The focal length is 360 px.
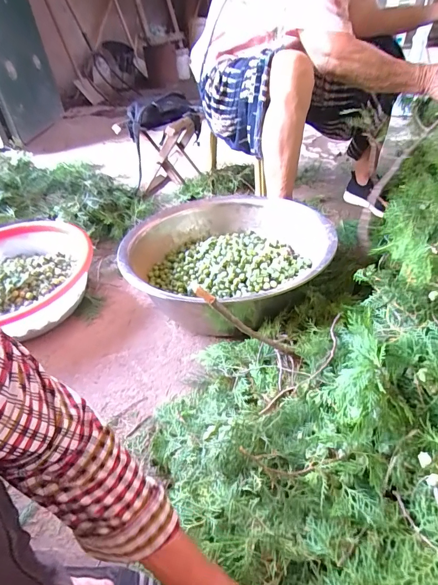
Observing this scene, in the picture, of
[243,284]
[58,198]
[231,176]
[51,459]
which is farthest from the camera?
[231,176]

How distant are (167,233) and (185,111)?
20.91 inches

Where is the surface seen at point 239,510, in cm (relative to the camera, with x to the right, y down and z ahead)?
(2.7, 28.5, 47.5)

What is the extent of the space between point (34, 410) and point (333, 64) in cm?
92.0

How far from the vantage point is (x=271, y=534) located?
44.7 cm

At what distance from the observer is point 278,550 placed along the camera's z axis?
1.406 feet

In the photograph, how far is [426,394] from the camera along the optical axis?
453 mm

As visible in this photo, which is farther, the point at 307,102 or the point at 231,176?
the point at 231,176

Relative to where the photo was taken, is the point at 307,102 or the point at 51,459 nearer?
the point at 51,459

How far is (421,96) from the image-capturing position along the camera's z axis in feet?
2.834

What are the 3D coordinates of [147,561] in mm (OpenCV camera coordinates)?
(-68, 254, 342)

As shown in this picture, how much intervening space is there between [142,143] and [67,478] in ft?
3.776

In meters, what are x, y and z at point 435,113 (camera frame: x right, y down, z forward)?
(0.470, -0.387, 0.786)

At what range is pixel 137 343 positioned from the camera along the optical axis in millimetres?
776

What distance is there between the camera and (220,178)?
1.260m

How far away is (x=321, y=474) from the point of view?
43.6cm

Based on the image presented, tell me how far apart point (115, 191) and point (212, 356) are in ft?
2.571

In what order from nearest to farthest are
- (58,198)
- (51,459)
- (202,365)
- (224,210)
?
(51,459) → (202,365) → (224,210) → (58,198)

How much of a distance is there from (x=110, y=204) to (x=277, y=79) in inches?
24.09

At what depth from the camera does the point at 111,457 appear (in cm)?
33.8

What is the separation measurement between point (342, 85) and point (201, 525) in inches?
40.34

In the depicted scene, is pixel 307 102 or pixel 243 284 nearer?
pixel 243 284

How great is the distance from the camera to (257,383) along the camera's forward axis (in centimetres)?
58.5
